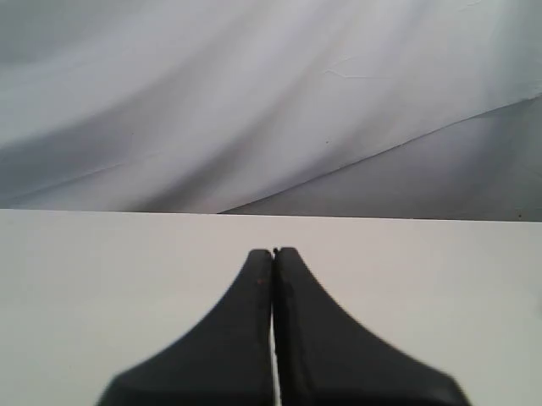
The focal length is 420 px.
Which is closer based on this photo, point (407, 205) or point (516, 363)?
point (516, 363)

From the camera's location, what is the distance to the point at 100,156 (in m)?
0.881

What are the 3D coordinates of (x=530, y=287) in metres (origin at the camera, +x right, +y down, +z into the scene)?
(0.334, 0.132, 0.538)

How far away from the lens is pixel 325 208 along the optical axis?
0.993 meters

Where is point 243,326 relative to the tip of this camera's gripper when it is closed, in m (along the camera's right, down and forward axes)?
(-0.006, -0.006, -0.044)

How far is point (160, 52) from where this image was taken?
81.7 centimetres

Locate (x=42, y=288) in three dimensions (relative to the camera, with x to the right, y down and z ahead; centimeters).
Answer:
(-27.0, 12.4, 50.1)

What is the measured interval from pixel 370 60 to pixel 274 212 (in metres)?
0.396

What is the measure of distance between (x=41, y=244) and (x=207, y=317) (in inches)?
23.85

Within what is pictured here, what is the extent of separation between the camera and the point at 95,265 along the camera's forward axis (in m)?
0.551

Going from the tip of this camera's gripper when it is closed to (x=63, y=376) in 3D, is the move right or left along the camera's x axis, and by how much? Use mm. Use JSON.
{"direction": "left", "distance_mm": 186}

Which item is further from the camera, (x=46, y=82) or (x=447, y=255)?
(x=46, y=82)

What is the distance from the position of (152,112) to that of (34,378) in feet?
1.899

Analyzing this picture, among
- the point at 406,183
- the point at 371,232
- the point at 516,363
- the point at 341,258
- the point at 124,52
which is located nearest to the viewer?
the point at 516,363

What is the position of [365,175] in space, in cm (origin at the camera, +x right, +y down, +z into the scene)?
(22.2, -2.0, 96.5)

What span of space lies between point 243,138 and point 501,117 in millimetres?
570

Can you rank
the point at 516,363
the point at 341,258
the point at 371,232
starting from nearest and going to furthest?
1. the point at 516,363
2. the point at 341,258
3. the point at 371,232

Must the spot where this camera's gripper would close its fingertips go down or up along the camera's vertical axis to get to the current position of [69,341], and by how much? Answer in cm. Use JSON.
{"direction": "down", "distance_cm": 12.5}

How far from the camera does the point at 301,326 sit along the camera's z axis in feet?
0.248

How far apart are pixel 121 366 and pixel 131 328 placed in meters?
0.051

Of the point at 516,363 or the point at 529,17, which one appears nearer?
the point at 516,363

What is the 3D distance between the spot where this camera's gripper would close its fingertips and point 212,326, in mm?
46

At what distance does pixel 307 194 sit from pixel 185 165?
11.34 inches

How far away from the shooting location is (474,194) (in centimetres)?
100.5

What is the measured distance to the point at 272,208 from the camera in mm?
978

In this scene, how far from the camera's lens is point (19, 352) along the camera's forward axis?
0.403 meters

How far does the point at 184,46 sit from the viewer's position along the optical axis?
817 mm
